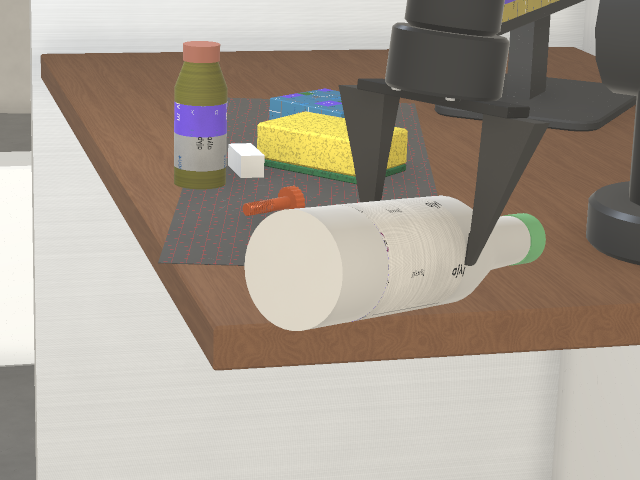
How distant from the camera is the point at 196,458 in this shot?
2195 millimetres

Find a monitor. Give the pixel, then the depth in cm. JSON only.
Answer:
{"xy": [539, 90], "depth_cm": 180.7}

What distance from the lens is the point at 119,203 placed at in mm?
1452

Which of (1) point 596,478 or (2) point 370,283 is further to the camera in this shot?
(1) point 596,478

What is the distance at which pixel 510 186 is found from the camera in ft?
3.001

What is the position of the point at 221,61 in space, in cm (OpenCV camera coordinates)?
(-11.2, -20.4, 199.7)

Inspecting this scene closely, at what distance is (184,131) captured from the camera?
1.406m

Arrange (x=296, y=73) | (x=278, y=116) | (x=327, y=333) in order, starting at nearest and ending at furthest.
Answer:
(x=327, y=333) < (x=278, y=116) < (x=296, y=73)

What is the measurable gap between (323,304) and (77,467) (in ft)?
4.482

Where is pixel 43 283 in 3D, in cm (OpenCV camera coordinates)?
(-32.9, 5.2, 208.3)

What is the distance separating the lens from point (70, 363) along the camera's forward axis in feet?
6.952

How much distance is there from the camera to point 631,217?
4.068ft

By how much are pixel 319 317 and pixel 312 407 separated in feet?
4.522

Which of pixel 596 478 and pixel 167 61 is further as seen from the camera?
pixel 596 478

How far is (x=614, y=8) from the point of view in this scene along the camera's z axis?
1230mm

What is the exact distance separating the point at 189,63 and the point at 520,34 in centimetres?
48.3

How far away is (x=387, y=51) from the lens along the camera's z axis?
209.9 cm

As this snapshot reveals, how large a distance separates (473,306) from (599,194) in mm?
205

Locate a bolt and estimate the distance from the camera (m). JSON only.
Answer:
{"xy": [283, 202], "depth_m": 1.327}
